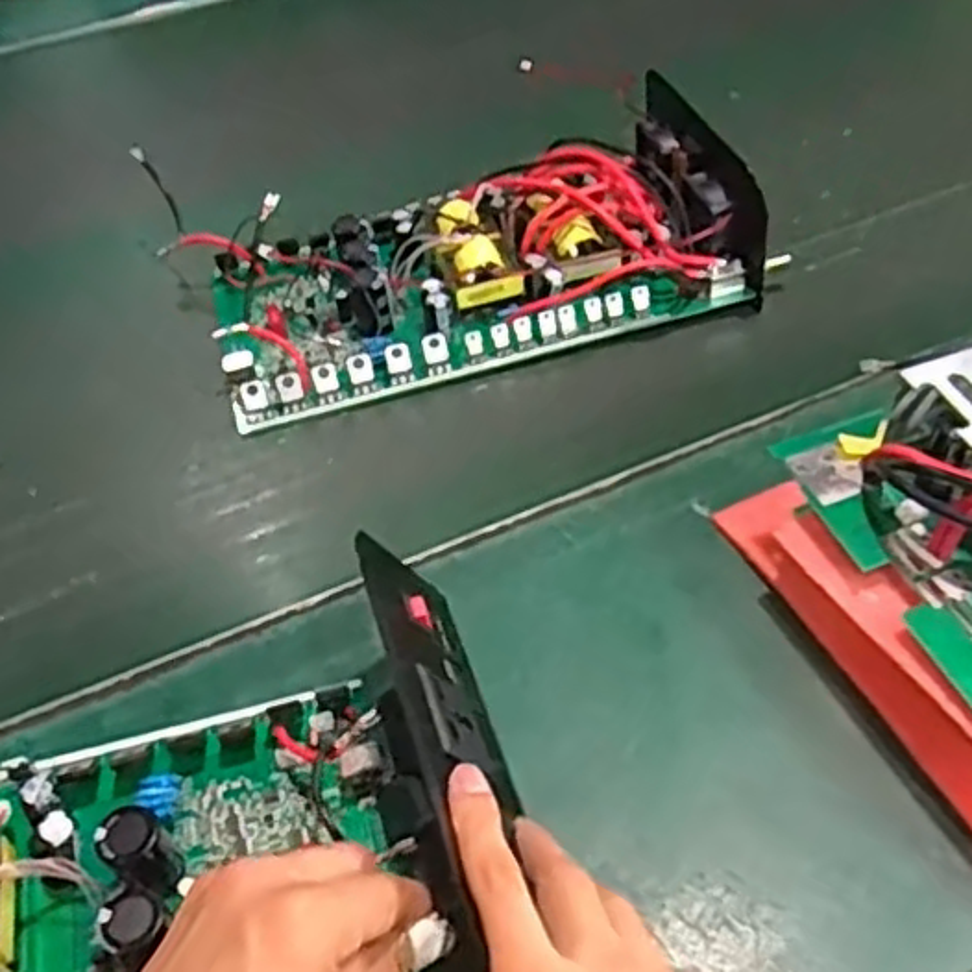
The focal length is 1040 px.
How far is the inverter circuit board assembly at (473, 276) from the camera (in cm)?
68.8
